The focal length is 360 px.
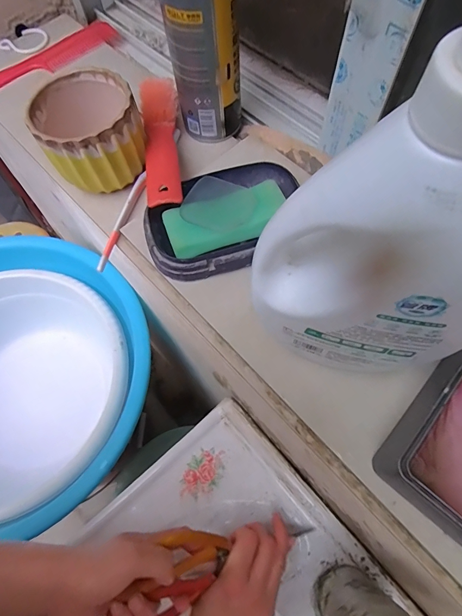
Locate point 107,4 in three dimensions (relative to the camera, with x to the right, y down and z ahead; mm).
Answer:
(-184, -453, 537)

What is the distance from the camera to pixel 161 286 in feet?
1.119

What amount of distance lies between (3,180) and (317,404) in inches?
52.30

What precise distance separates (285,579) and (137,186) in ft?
1.511

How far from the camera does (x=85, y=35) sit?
0.488 m

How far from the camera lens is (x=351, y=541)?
1.334 ft

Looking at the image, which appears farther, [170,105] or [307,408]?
[170,105]

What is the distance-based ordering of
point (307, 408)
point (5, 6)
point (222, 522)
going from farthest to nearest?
point (5, 6) → point (222, 522) → point (307, 408)

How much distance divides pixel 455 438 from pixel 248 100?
0.403 meters

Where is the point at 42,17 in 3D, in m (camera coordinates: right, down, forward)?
(-0.263, -0.406, 0.502)

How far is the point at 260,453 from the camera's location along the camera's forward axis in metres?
0.452

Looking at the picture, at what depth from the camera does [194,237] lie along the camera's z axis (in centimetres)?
31.7

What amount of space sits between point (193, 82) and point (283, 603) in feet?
1.821

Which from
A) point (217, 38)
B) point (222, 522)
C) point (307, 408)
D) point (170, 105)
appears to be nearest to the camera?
point (307, 408)

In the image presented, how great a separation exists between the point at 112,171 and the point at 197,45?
134 mm

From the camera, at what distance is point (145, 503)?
16.81 inches

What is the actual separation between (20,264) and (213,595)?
0.586 m

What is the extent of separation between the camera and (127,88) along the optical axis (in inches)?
12.94

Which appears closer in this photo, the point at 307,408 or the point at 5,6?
the point at 307,408

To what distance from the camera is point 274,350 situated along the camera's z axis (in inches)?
11.54

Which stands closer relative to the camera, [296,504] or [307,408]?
[307,408]

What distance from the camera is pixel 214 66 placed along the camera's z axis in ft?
1.058

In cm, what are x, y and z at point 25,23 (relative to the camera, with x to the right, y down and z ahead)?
(-28.2, -39.1, 49.4)
